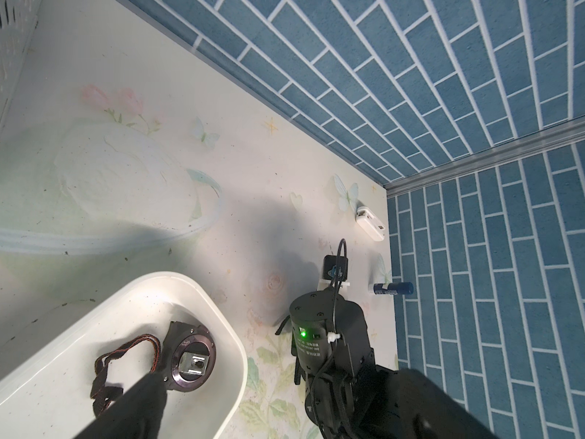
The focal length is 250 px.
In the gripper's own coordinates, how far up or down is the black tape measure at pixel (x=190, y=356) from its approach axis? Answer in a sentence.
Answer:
The gripper should go 144 millimeters down.
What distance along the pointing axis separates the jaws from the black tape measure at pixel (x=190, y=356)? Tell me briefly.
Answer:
Roughly 122 millimeters ahead of the tips.
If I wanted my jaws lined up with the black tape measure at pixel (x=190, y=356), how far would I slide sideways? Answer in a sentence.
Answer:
I'd say 99 millimeters to the left.
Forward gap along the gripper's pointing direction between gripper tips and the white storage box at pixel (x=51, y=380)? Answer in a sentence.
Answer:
That'd be 77 millimeters.
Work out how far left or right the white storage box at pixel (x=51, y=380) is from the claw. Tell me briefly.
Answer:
From here, 203 millimeters to the left.
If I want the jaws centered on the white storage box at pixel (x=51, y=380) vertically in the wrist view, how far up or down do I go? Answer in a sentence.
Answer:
Move 116 millimeters down.
